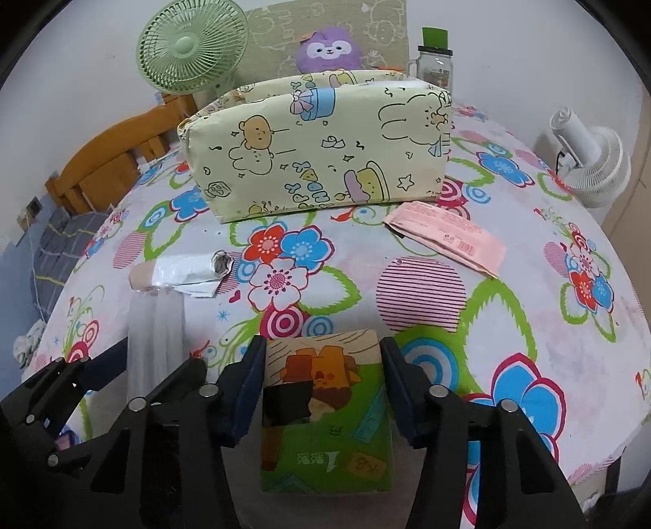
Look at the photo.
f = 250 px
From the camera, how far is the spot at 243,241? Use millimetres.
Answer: Roughly 193 millimetres from the viewpoint.
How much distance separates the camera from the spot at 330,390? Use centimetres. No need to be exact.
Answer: Its depth is about 9 centimetres.
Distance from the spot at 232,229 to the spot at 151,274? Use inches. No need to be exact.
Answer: About 3 inches, straight-line.
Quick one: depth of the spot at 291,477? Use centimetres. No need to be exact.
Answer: I'd say 7 centimetres.
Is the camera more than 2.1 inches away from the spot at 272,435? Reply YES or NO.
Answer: YES
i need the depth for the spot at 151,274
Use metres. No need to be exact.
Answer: Approximately 0.16 metres.
